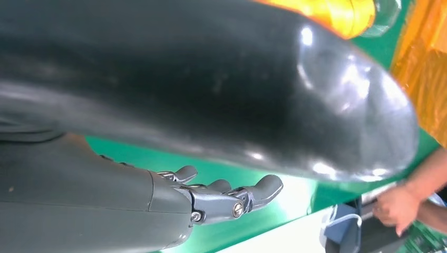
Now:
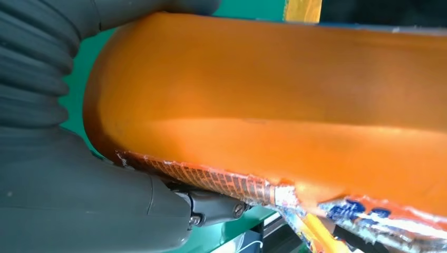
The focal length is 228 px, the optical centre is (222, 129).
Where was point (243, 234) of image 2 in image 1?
[335, 206]
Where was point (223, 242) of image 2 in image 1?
[310, 211]
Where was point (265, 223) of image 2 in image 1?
[362, 201]
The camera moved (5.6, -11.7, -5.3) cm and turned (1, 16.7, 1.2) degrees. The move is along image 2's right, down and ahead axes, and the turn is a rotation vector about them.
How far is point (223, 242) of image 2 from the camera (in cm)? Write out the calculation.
Same point in image 1: (310, 211)
Lens distortion: small
Corrected for the turn = (310, 211) rotated by (-1, -16.7, -1.2) degrees = (241, 209)
Parallax in y = 209 − 242 = -33 px
Pixels from centre = 209 − 129 = 80 px
Depth = (focal length × move down − pixels from centre × move ahead) / parallax = (228 × (-11.7) − 80 × (-5.3)) / (-33) = (-2667.6 − (-424)) / (-33) = -2243.6 / (-33) = 68.0 cm
